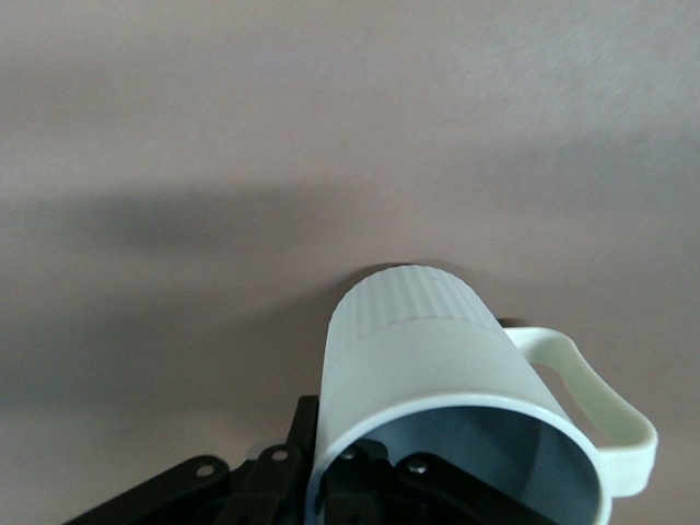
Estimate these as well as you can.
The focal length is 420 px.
From the camera's viewpoint, the closer of the spot at (310, 450) and the spot at (90, 82) is the spot at (310, 450).
A straight line from the spot at (268, 73) to the spot at (347, 246) would be 84 mm long.
The depth of the spot at (207, 76) is 184 mm.
By my estimate, the spot at (86, 96) is 189 mm from the camera.
Going straight from the spot at (90, 82) to the spot at (310, 450) covers 183 mm.
